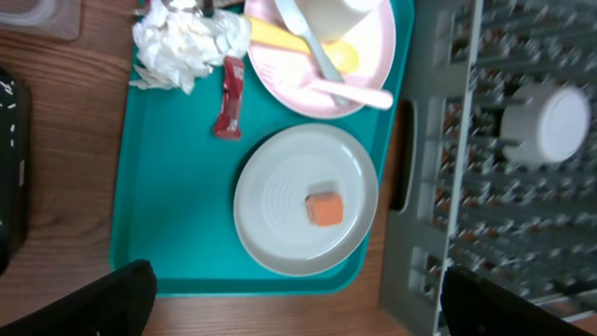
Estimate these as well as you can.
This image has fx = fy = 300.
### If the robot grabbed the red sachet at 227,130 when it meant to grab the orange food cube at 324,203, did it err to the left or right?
Left

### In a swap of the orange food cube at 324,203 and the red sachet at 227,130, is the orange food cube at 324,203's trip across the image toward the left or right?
Left

